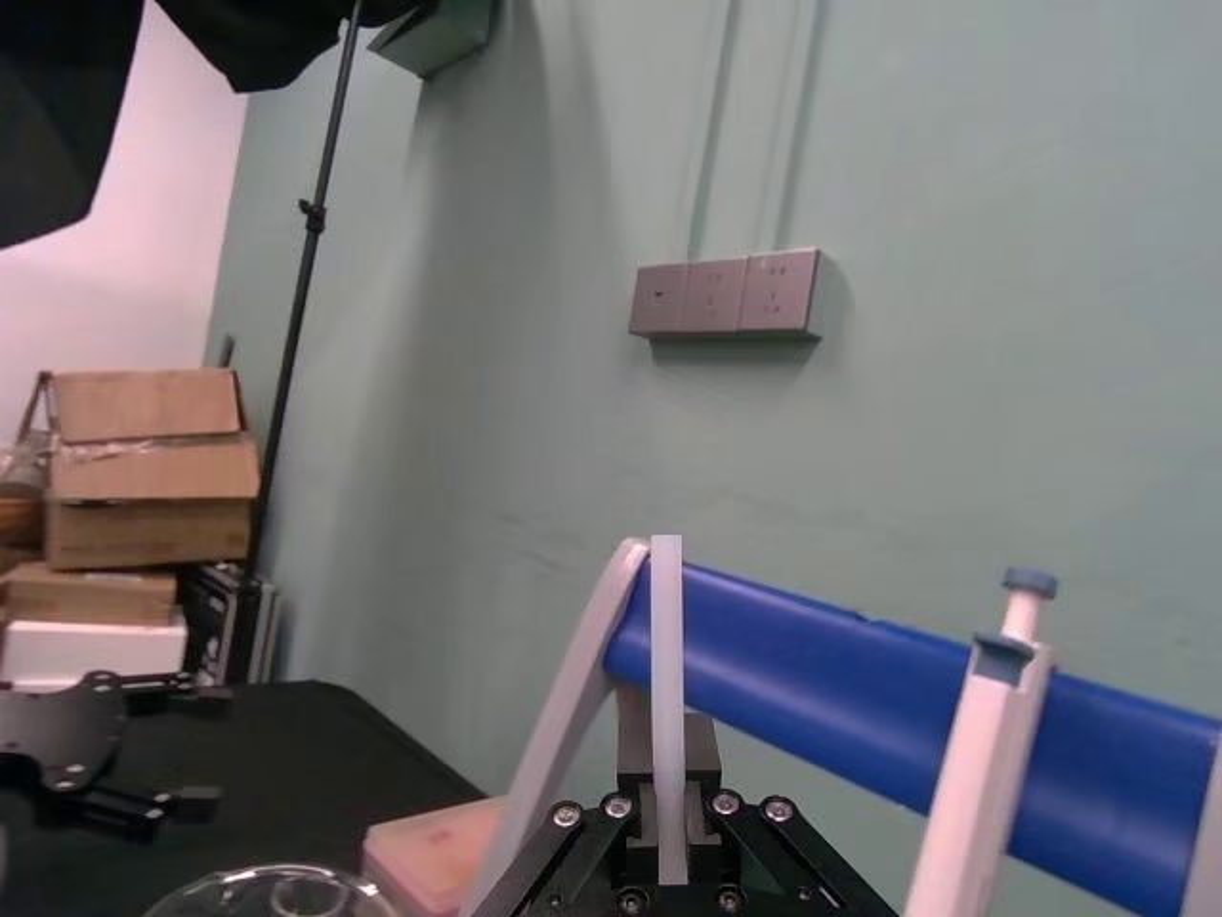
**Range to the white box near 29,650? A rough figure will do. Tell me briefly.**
That's 59 inches.

